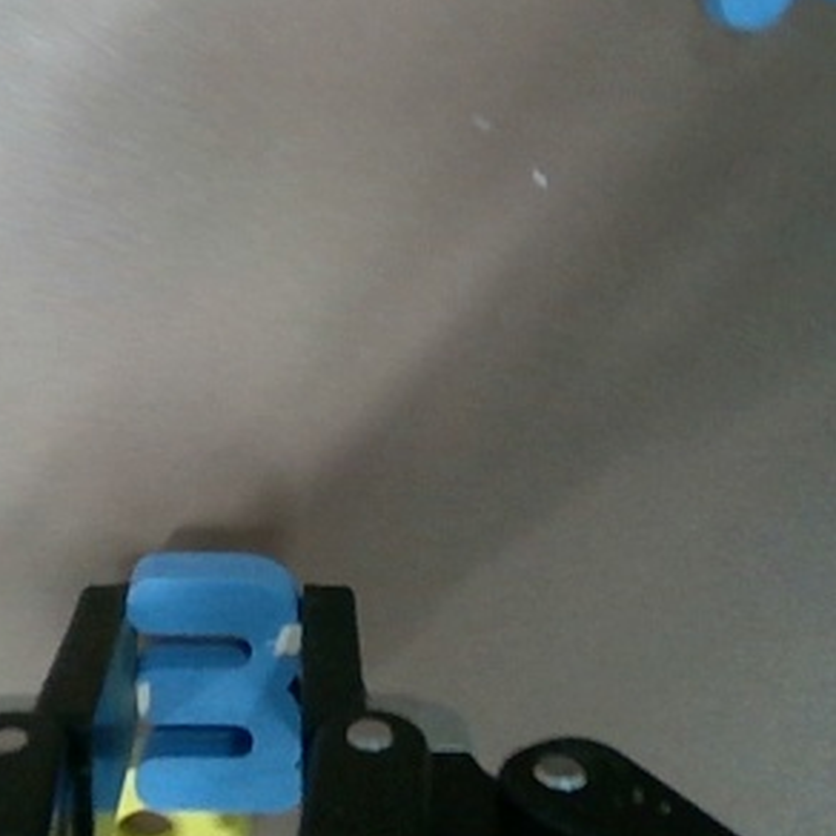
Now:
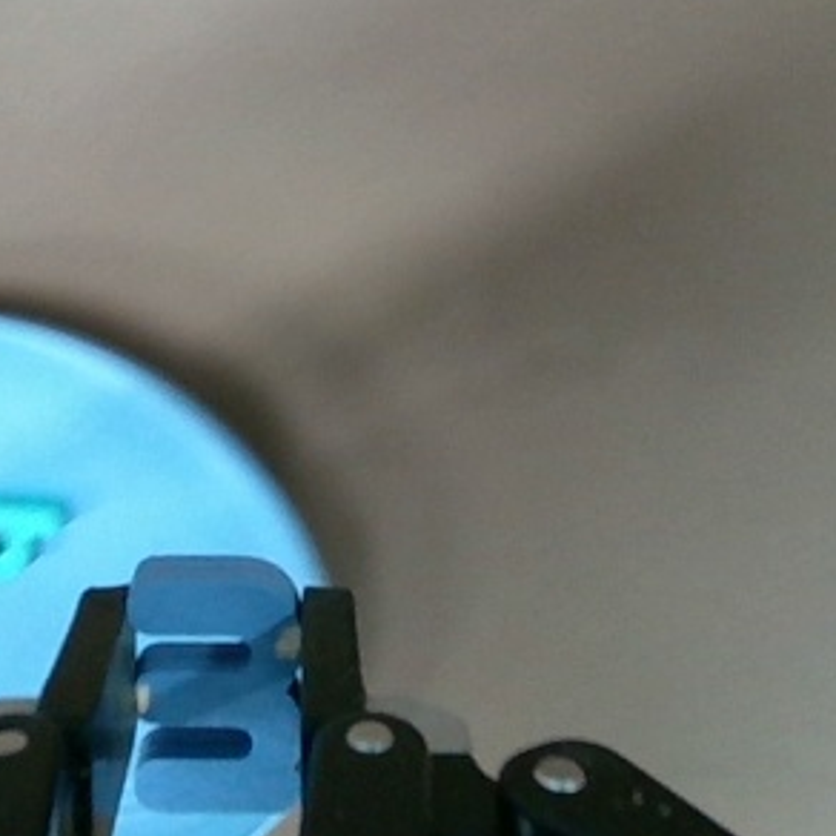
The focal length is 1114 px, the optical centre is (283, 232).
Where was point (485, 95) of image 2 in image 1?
out of view
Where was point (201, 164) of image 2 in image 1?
out of view
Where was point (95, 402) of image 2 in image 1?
out of view
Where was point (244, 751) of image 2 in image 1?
moved
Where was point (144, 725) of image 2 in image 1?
moved
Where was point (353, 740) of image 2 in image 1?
on the gripper
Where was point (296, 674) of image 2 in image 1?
on the gripper
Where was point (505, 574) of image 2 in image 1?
out of view
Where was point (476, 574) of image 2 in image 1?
out of view
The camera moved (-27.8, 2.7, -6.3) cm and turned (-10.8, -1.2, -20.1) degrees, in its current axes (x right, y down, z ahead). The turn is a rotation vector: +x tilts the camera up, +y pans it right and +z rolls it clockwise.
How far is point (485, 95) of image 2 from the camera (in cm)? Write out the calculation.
Same point in image 1: out of view, so can't triangulate
Estimated depth ~ 26.2 cm
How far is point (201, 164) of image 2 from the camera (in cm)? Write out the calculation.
Same point in image 1: out of view, so can't triangulate
Estimated depth ~ 27.7 cm
